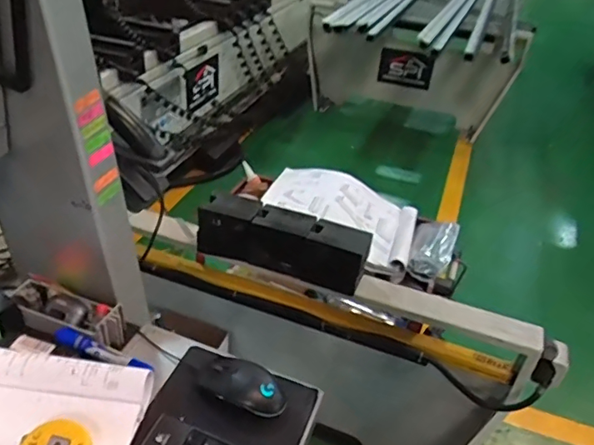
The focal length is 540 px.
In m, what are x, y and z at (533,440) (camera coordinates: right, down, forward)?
(0.853, 0.786, 1.935)

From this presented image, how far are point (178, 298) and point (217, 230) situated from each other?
0.41 meters

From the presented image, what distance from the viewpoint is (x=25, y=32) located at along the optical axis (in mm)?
567

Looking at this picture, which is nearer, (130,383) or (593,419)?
(130,383)

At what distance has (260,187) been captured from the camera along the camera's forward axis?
185.5 centimetres

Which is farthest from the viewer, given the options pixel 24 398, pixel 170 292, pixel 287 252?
pixel 170 292

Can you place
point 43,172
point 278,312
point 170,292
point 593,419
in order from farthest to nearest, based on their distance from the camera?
point 593,419 → point 170,292 → point 278,312 → point 43,172

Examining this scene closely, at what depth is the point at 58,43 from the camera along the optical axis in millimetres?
578

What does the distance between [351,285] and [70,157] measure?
0.83m

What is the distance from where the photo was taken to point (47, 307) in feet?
2.36

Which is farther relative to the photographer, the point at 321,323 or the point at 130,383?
the point at 321,323

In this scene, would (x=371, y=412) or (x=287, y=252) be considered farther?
(x=371, y=412)

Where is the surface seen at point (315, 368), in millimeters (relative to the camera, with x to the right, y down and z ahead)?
(54, 431, 1572)

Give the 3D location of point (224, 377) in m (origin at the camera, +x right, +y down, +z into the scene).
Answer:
(-0.087, 0.188, 0.640)

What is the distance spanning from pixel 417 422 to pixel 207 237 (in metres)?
0.82

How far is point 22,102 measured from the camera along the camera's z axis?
2.059ft

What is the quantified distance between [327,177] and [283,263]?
1.327 feet

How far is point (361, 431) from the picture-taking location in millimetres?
1673

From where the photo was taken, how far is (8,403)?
58.0 centimetres

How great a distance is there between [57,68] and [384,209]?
118.5cm

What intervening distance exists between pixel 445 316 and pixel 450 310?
0.067ft

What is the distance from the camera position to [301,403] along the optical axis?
658 millimetres

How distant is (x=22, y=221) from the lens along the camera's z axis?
737 mm
